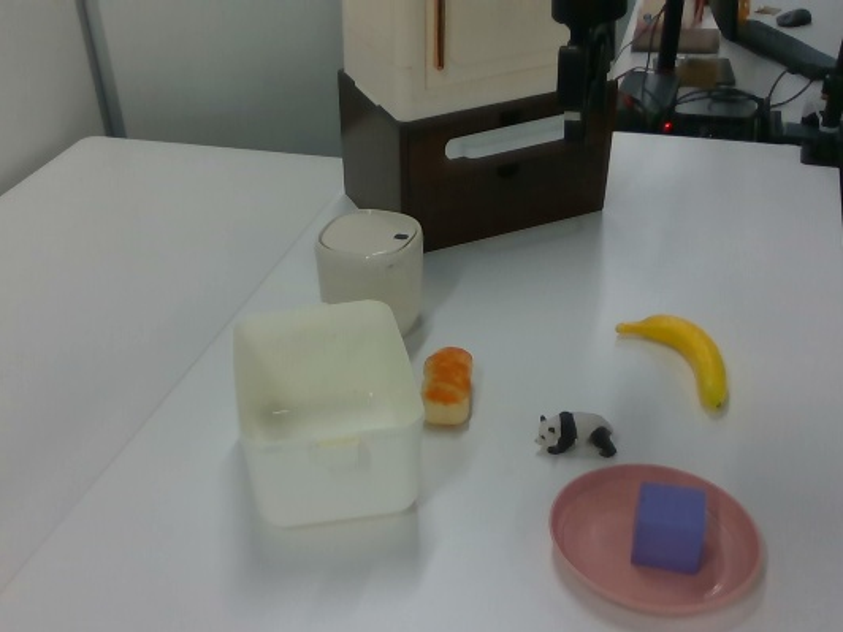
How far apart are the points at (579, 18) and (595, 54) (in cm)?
4.5
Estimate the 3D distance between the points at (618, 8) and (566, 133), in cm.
12.9
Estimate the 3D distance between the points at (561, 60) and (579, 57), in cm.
1.7
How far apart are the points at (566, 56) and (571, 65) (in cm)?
1.0
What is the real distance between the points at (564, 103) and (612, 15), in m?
0.094
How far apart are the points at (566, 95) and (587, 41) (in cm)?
5.5
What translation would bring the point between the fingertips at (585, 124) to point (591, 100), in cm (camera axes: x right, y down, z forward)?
1.4, -3.3, 2.6
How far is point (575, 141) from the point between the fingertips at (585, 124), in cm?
4.8
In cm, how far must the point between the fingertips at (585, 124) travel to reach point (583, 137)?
5.0
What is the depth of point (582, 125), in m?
1.004
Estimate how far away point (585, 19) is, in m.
0.952
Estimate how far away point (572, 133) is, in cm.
100.8
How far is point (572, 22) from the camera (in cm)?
96.0
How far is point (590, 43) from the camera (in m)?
0.964
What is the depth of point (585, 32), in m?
0.959
